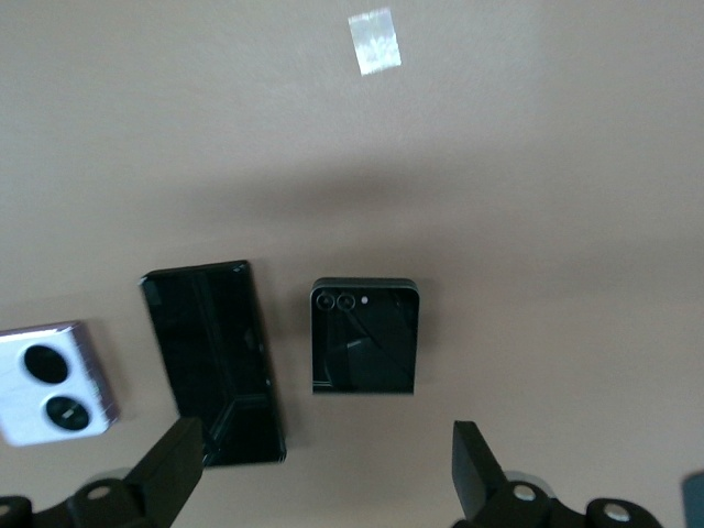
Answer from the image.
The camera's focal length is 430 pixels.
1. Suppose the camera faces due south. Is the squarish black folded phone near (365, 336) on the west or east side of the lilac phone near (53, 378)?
west
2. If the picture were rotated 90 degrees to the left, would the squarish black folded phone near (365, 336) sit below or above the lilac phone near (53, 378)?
above
